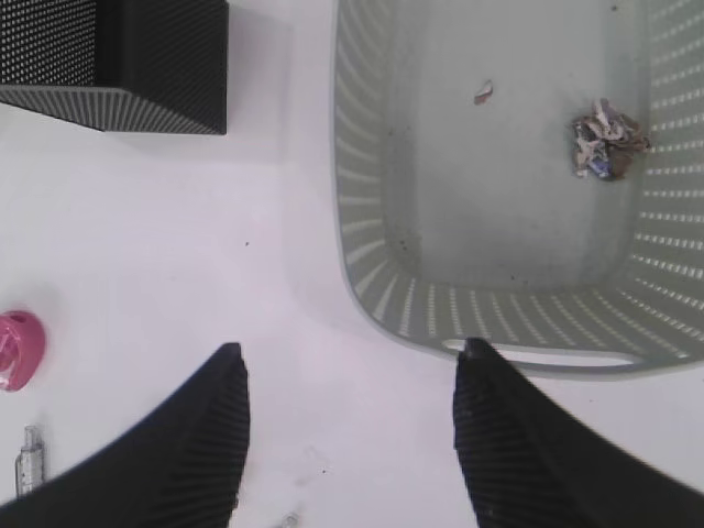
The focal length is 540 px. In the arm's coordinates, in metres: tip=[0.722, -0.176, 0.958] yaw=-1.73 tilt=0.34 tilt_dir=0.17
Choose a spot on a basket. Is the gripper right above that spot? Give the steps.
Basket: at (363, 275)
Where the gripper would land: (370, 283)
Offset right in the picture ≈ -0.003 m
Offset up in the picture ≈ 0.002 m
Picture right, in the arm's axes = (cos(yaw), sin(yaw)) = (cos(-1.73), sin(-1.73)) = (-0.159, -0.987)
Picture up, in the arm's axes = (-sin(yaw), cos(yaw)) = (0.987, -0.159)
Move = offset right × picture right + offset up × picture up = -0.003 × (-0.159, -0.987) + 0.002 × (0.987, -0.159) = (0.002, 0.003) m
Goal = tip + move = (0.722, -0.176) + (0.002, 0.003) = (0.724, -0.173) m
Distance to move = √(0.002² + 0.003²) = 0.004 m
Lined up (within 0.02 m)? 0.004 < 0.02, so yes
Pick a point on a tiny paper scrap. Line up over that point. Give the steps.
Tiny paper scrap: at (484, 92)
Where the gripper would land: (370, 283)
Offset right in the picture ≈ 0.053 m
Offset up in the picture ≈ 0.085 m
Picture right, in the arm's axes = (cos(yaw), sin(yaw)) = (cos(-1.73), sin(-1.73)) = (-0.159, -0.987)
Picture up, in the arm's axes = (-sin(yaw), cos(yaw)) = (0.987, -0.159)
Move = offset right × picture right + offset up × picture up = 0.053 × (-0.159, -0.987) + 0.085 × (0.987, -0.159) = (0.075, -0.066) m
Goal = tip + move = (0.722, -0.176) + (0.075, -0.066) = (0.797, -0.242) m
Distance to move = √(0.075² + (-0.066)²) = 0.100 m
Already lined up (within 0.02 m)? 0.100 ≥ 0.02, so no
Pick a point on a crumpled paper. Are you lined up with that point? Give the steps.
Crumpled paper: at (603, 142)
Where the gripper would land: (370, 283)
Offset right in the picture ≈ 0.105 m
Offset up in the picture ≈ 0.057 m
Picture right, in the arm's axes = (cos(yaw), sin(yaw)) = (cos(-1.73), sin(-1.73)) = (-0.159, -0.987)
Picture up, in the arm's axes = (-sin(yaw), cos(yaw)) = (0.987, -0.159)
Move = offset right × picture right + offset up × picture up = 0.105 × (-0.159, -0.987) + 0.057 × (0.987, -0.159) = (0.040, -0.113) m
Goal = tip + move = (0.722, -0.176) + (0.040, -0.113) = (0.762, -0.289) m
Distance to move = √(0.040² + (-0.113)²) = 0.120 m
Lined up (within 0.02 m)? 0.120 ≥ 0.02, so no
